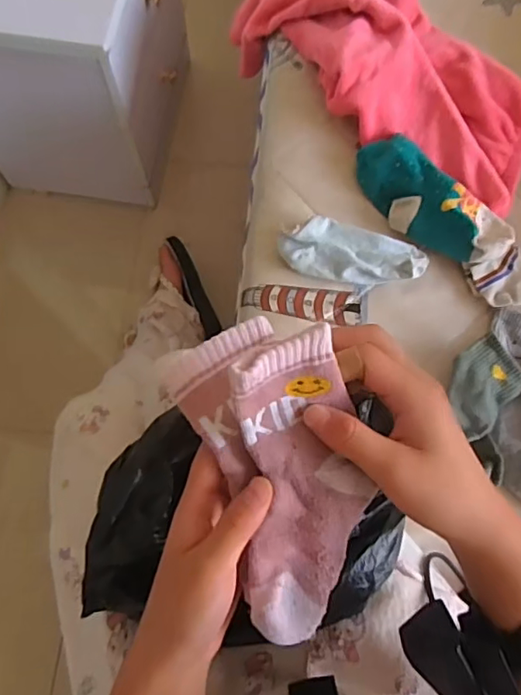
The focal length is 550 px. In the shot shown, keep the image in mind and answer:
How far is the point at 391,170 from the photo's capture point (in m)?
0.64

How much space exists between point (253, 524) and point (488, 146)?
581 mm

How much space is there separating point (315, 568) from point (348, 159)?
51.8cm

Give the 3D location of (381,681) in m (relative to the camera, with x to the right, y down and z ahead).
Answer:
(0.087, 0.239, 0.408)

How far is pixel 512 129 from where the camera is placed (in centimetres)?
66.5

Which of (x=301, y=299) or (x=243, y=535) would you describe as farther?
(x=301, y=299)

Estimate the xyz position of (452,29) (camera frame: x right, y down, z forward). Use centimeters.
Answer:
(27.0, -44.7, 75.6)

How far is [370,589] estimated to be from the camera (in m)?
0.41

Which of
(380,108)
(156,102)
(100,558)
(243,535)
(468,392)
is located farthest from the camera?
(156,102)

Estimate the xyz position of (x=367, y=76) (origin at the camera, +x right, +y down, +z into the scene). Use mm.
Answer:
(126, -321, 641)

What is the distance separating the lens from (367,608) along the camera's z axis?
42.2cm

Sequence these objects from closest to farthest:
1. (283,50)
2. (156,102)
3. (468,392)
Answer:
(468,392) → (283,50) → (156,102)

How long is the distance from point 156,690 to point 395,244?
0.49m

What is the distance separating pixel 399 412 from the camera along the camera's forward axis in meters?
0.29

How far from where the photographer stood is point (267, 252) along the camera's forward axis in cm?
64.5

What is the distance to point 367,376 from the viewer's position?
0.30 meters

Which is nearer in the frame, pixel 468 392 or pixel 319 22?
pixel 468 392

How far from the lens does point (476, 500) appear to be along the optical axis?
286 millimetres

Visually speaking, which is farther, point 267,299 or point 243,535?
point 267,299

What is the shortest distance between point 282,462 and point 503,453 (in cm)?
37.6

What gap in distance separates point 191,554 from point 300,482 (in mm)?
67

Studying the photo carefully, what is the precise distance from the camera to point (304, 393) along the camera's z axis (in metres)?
0.29

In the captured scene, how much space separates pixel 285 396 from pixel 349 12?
0.60 metres
